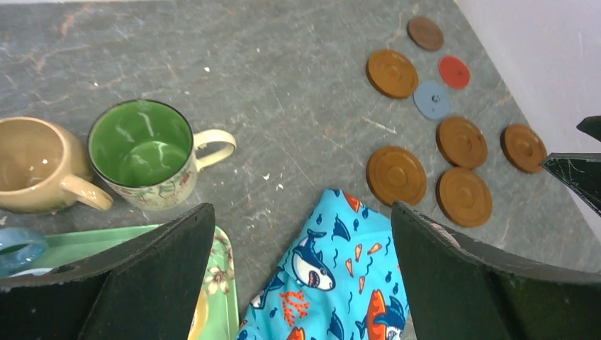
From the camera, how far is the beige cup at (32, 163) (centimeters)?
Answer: Approximately 36.2 cm.
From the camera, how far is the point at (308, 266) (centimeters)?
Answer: Approximately 38.0 cm.
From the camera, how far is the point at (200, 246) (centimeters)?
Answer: Approximately 12.8 cm.
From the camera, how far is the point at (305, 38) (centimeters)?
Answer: Approximately 57.2 cm.
